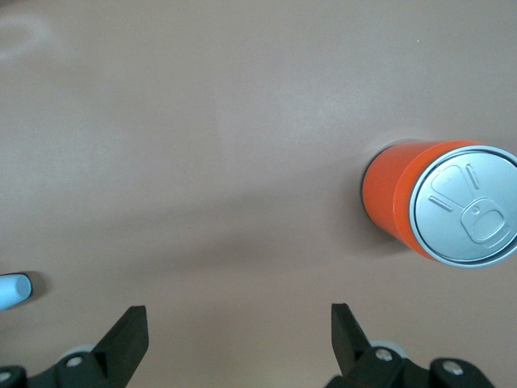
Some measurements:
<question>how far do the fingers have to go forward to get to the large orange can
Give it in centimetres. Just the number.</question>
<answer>25.4</answer>
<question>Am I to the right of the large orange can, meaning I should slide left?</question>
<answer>no</answer>
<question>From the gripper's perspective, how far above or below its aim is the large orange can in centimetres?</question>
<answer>up: 2.9</answer>
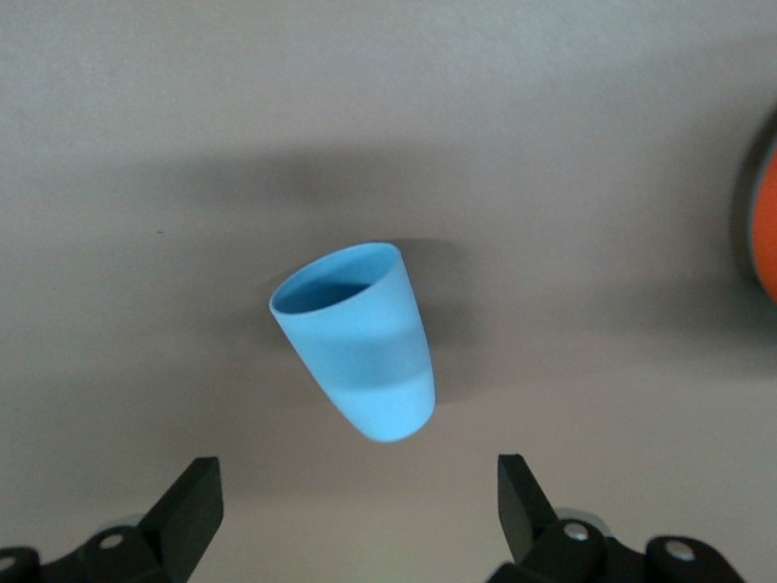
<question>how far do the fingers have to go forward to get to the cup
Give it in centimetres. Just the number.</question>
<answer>7.4</answer>
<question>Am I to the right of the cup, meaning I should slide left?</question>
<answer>yes</answer>
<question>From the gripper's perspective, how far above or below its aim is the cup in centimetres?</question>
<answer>up: 4.3</answer>
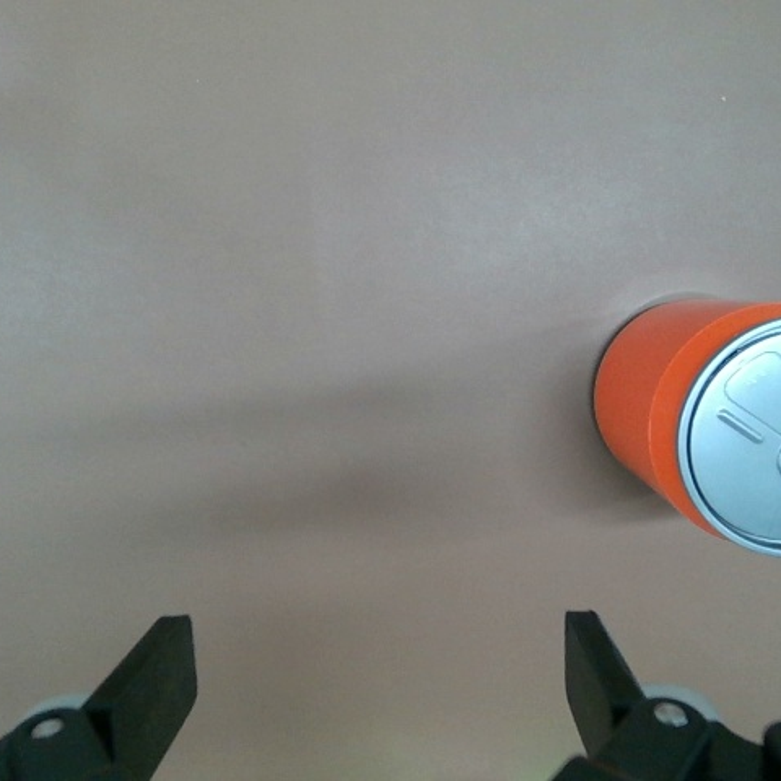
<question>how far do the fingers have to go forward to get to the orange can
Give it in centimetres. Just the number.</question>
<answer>25.7</answer>
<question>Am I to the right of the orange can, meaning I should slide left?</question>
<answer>no</answer>
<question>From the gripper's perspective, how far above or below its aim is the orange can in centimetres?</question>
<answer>up: 1.2</answer>
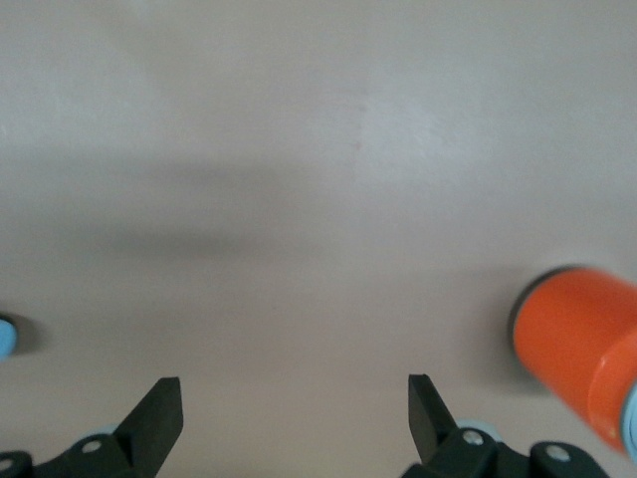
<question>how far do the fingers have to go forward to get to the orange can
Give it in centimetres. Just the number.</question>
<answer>29.0</answer>
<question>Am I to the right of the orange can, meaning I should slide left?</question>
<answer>no</answer>
